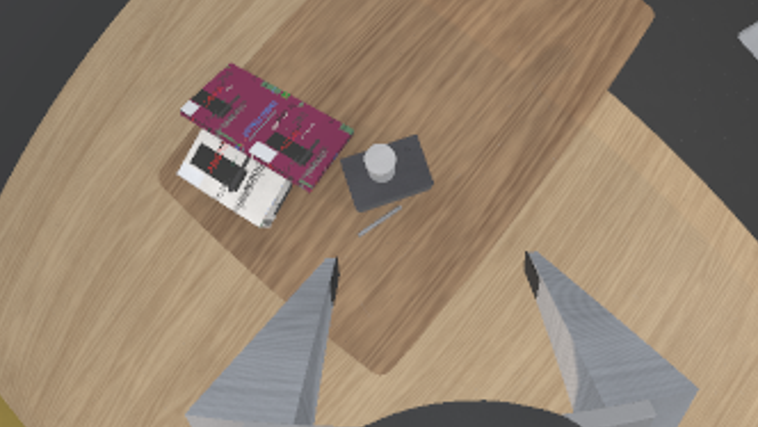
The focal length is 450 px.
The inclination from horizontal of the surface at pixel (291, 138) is 29 deg.
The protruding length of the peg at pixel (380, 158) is 5.0 cm.
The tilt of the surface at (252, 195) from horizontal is 0 deg.
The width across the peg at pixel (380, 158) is 2.1 cm.
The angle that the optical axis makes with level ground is 87 deg.
